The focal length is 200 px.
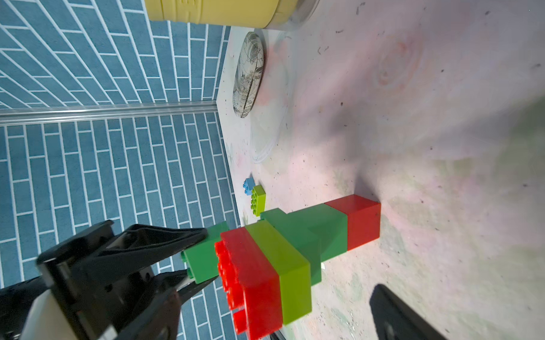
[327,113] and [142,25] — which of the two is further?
[142,25]

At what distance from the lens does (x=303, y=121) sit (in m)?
0.274

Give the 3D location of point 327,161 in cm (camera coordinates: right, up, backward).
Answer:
(6.5, 0.9, -24.0)

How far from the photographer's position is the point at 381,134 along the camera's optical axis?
0.170m

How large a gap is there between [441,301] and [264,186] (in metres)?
0.348

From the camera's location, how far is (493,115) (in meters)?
0.109

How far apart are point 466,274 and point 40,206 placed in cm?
99.4

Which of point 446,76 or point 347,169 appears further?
point 347,169

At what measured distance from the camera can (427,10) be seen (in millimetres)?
131

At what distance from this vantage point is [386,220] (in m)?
0.177

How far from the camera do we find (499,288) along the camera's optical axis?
4.48 inches

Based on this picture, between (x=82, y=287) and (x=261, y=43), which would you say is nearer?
(x=82, y=287)

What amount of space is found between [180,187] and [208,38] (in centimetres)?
49.0

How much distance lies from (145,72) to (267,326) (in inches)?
28.23

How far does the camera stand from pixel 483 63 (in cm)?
11.0

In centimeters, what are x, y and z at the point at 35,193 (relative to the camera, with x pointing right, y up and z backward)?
(-74.9, -6.9, -63.1)

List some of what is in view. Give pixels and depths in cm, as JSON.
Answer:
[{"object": "light-blue brick", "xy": [248, 185], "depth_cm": 51.4}, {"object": "green brick", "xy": [202, 260], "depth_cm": 16.5}, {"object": "red oblong brick", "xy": [251, 279], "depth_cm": 10.3}, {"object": "loose lime brick", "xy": [258, 199], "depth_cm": 45.4}]

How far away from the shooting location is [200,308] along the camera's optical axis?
0.703 m
